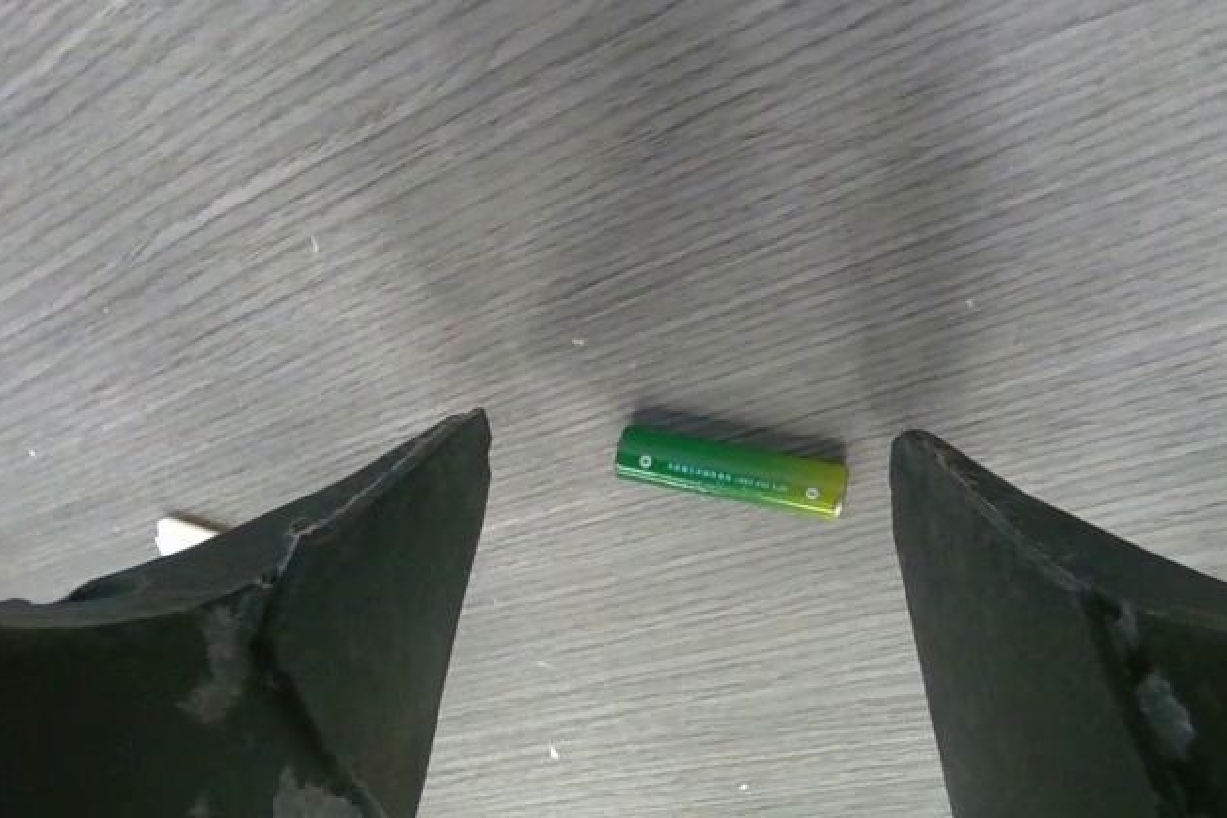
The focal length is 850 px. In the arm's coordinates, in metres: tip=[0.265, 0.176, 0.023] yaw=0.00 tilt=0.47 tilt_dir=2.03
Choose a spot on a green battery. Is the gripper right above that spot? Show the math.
Green battery: pixel (677, 463)
Going straight down, the gripper lands at: (702, 407)
Gap right in the image ~ -0.003 m
Gap up in the image ~ -0.009 m
Image right, in the arm's axes = (cos(yaw), sin(yaw)) = (cos(0.00), sin(0.00)) = (1.000, 0.000)
Image up, in the arm's axes = (-sin(yaw), cos(yaw)) = (0.000, 1.000)
Move = gap right * image right + gap up * image up = -0.003 * (1.000, 0.000) + (-0.009) * (0.000, 1.000) = (-0.003, -0.009) m
Goal = tip + move = (0.265, 0.176) + (-0.003, -0.009) = (0.262, 0.167) m
Length of the move = sqrt((-0.003)**2 + (-0.009)**2) = 0.009 m
Lined up (within 0.02 m)? 0.009 < 0.02, so yes
